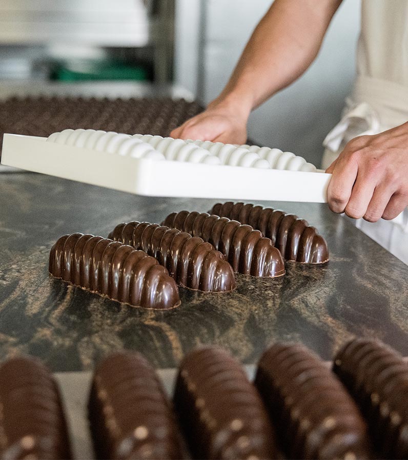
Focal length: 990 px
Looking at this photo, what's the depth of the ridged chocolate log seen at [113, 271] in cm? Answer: The z-distance from the camera to the ridged chocolate log seen at [113, 271] is 91.5 cm.
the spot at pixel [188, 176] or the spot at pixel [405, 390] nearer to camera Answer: Out of the spot at pixel [188, 176] and the spot at pixel [405, 390], closest to the camera is the spot at pixel [405, 390].
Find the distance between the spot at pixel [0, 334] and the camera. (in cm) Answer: Along the camera's viewing axis, the spot at pixel [0, 334] is 85.7 cm out.
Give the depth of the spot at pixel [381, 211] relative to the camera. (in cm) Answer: From where the picture was taken, the spot at pixel [381, 211] is about 97.0 cm away.
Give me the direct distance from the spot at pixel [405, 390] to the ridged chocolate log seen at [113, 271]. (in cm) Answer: Going straight from the spot at pixel [405, 390] to the ridged chocolate log seen at [113, 271] covers 31.3 cm.
